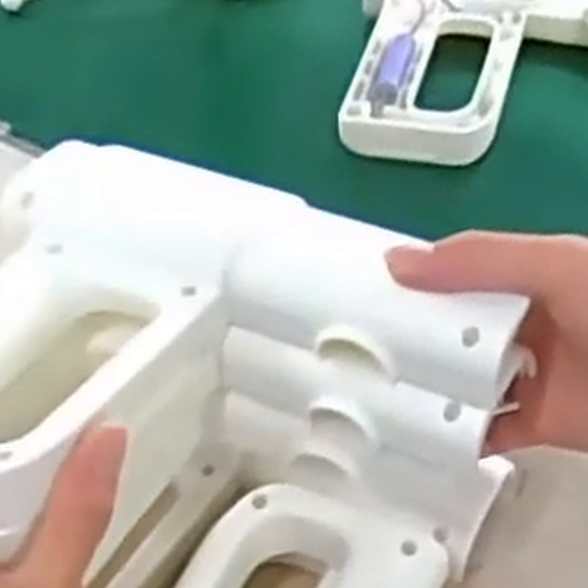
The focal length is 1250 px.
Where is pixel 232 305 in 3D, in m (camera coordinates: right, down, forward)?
(-0.023, 0.004, 0.464)

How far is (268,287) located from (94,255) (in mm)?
71

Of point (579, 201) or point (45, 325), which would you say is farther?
point (579, 201)

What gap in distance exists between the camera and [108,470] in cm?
40.8

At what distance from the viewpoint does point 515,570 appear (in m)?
0.53

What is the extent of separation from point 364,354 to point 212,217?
0.275ft

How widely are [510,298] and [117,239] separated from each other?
152 millimetres

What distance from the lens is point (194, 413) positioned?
19.30 inches

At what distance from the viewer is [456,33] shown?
2.496 feet

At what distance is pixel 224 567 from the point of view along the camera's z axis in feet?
1.58

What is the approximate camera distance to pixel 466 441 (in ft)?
1.44

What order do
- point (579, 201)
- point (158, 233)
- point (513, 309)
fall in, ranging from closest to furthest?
point (513, 309) → point (158, 233) → point (579, 201)

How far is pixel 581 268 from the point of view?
427 mm

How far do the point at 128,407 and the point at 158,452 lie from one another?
0.194 feet

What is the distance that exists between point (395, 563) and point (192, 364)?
108 mm

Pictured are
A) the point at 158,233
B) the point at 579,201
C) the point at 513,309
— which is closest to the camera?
the point at 513,309

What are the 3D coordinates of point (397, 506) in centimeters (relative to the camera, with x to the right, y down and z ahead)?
(4.3, 8.9, 51.8)

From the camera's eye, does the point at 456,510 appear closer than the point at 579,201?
Yes

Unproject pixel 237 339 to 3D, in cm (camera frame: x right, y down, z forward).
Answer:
(-2.1, 1.7, 47.4)

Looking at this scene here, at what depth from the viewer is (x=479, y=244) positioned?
0.43m

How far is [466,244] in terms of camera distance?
0.43m

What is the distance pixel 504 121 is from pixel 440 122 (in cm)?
5.6

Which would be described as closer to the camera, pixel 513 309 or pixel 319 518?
pixel 513 309
